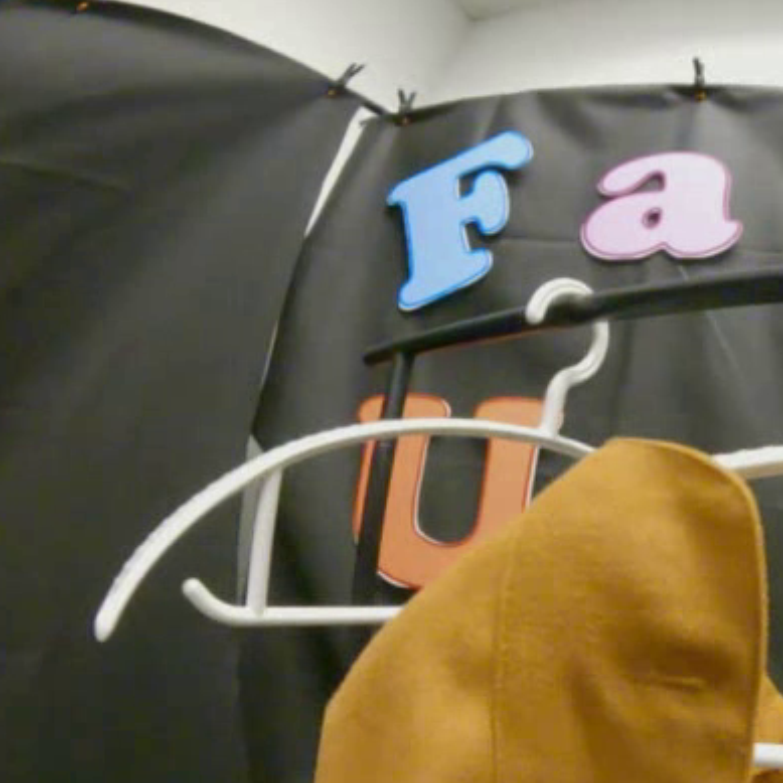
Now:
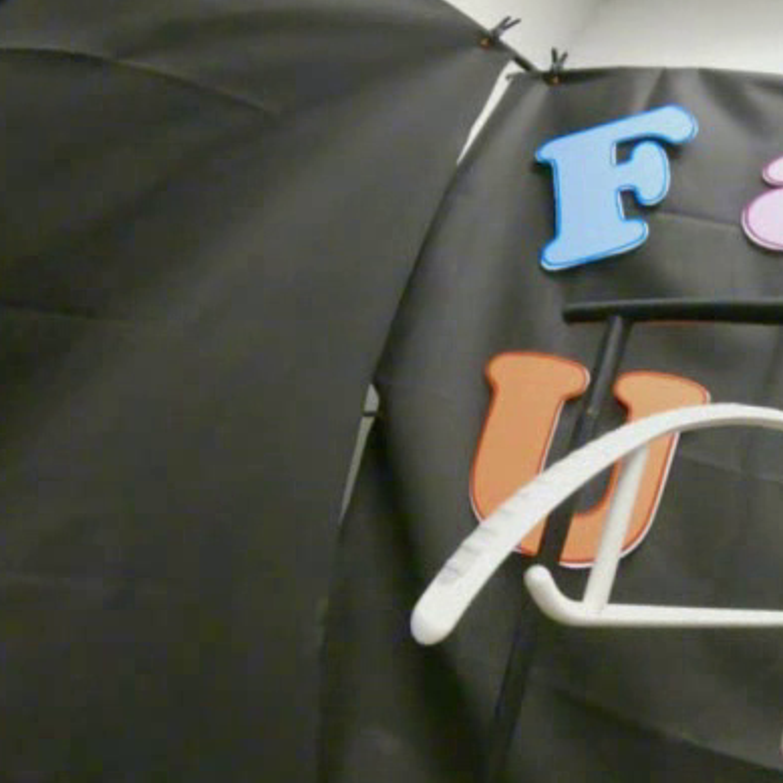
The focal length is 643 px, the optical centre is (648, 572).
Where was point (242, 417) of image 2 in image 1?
[135, 485]
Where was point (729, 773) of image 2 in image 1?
hidden
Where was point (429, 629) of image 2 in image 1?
[109, 636]
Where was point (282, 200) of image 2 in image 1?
[150, 275]
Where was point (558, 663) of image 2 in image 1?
hidden
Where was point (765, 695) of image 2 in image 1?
hidden
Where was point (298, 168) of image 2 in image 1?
[162, 242]
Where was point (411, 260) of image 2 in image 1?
[277, 316]
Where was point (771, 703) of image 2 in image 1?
hidden
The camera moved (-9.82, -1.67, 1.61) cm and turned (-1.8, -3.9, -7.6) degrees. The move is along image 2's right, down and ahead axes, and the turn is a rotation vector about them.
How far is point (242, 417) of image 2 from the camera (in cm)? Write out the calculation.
Same point in image 1: (135, 485)
Lens distortion: too large to triangulate
Depth ≈ 64.5 cm
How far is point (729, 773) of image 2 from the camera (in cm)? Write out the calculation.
Same point in image 1: hidden, so can't triangulate
Depth ≈ 70.9 cm
